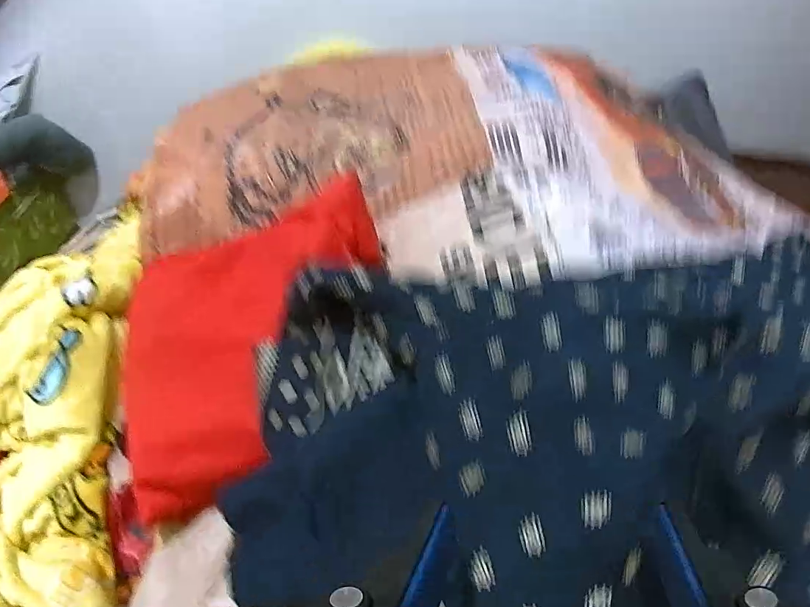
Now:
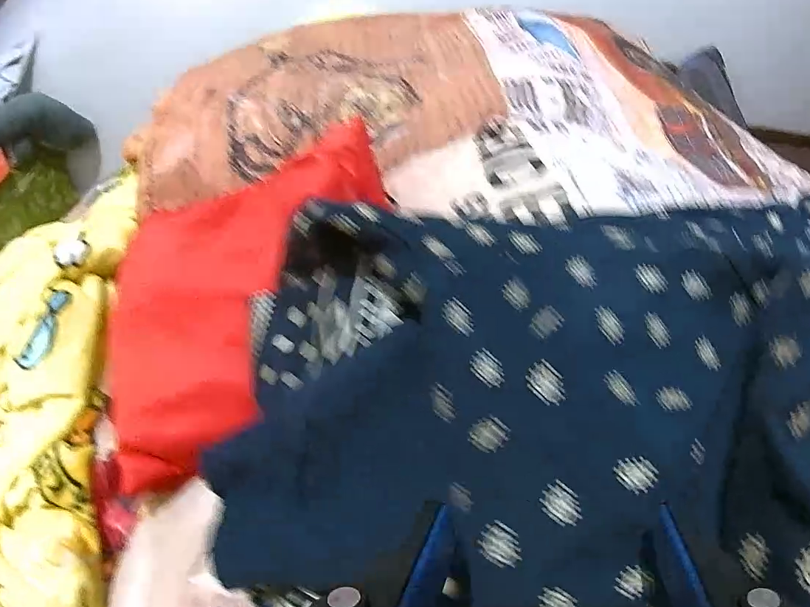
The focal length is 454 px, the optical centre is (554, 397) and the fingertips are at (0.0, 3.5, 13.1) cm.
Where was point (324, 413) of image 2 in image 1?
[327, 458]
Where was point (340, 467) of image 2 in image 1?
[343, 507]
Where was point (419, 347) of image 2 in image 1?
[411, 401]
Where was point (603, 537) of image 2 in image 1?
[572, 560]
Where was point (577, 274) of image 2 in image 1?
[548, 335]
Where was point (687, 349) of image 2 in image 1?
[649, 396]
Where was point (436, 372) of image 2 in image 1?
[426, 423]
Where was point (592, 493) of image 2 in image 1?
[560, 523]
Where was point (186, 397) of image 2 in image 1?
[197, 436]
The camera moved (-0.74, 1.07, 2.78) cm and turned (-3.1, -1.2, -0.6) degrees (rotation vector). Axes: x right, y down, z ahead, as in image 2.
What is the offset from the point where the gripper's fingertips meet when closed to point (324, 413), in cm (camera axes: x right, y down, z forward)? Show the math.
Same point in image 1: (327, 458)
Lens distortion: too large to triangulate
Depth ~ 17.8 cm
Right of the camera ~ -9.9 cm
Down from the camera ~ 0.7 cm
Offset = (right, down, depth) - fingertips = (-9.9, 0.7, 17.8) - (0.0, 3.5, 13.1) = (-9.9, -2.8, 4.7) cm
Would the fingertips close on that exact spot? no
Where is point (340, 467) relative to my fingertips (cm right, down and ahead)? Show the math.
Same point in image 1: (343, 507)
Lens distortion: too large to triangulate
Depth ~ 17.0 cm
Right of the camera ~ -8.8 cm
Down from the camera ~ 2.9 cm
Offset = (right, down, depth) - fingertips = (-8.8, 2.9, 17.0) - (0.0, 3.5, 13.1) = (-8.8, -0.6, 3.9) cm
Would the fingertips close on that exact spot? no
